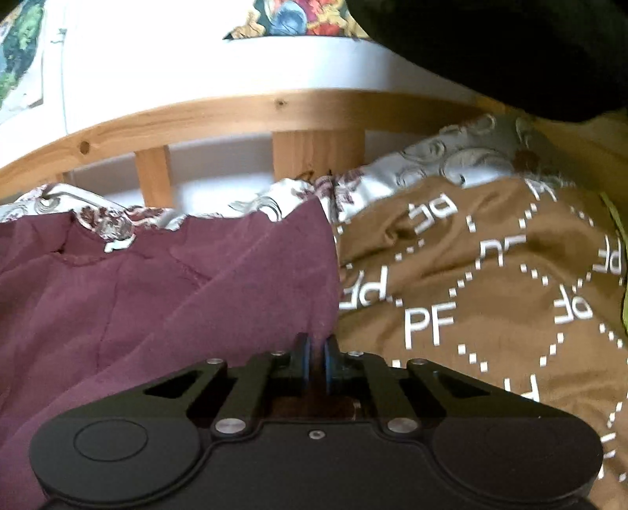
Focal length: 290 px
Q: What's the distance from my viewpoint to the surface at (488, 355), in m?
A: Approximately 0.142 m.
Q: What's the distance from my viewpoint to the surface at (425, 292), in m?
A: Approximately 0.167 m.
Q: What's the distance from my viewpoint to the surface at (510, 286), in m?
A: Approximately 0.151 m.
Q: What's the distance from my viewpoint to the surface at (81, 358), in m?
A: Approximately 0.156 m.
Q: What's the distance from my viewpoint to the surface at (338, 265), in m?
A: Approximately 0.171 m.
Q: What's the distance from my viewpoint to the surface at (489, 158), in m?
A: Approximately 0.219 m.
